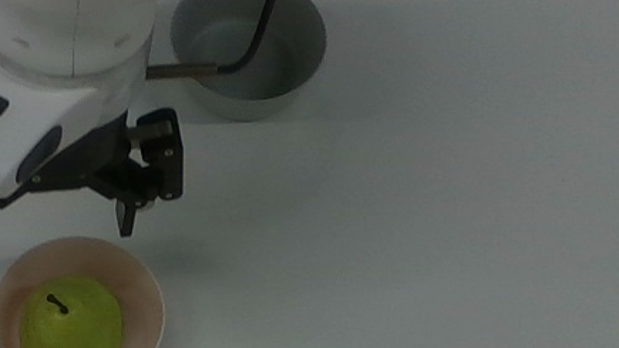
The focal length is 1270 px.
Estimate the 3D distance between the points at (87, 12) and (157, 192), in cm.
22.4
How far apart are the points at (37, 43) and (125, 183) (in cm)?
18.4
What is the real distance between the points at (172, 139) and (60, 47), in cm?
15.5
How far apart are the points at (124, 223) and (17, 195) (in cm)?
8.6
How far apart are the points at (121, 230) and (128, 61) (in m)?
0.21
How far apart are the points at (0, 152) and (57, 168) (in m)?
0.08
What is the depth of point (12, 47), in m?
0.57
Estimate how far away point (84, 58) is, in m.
0.57
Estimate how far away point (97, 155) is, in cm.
66.0
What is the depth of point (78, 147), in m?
0.65
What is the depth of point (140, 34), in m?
0.58
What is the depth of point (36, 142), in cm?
58.4
